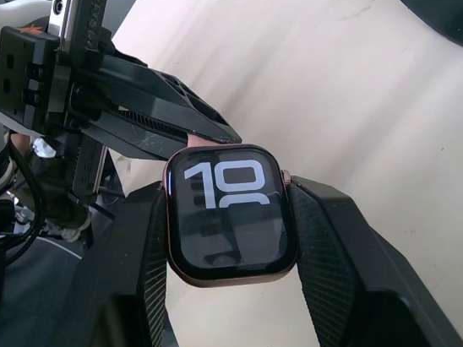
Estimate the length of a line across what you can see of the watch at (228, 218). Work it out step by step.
Physical size ~ 3.8 cm
Edge pixels: (222, 145), (235, 283)
Size in the image = sqrt((235 - 222)**2 + (283 - 145)**2) = 139 px
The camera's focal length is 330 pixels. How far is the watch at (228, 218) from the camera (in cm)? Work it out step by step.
Depth = focal length * physical size / size in the image = 330 * 3.8 / 139 = 9.0 cm
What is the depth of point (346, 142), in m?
0.170
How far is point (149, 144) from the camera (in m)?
0.127
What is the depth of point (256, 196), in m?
0.091
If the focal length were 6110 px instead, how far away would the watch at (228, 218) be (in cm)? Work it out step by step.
Depth = focal length * physical size / size in the image = 6110 * 3.8 / 139 = 167.0 cm
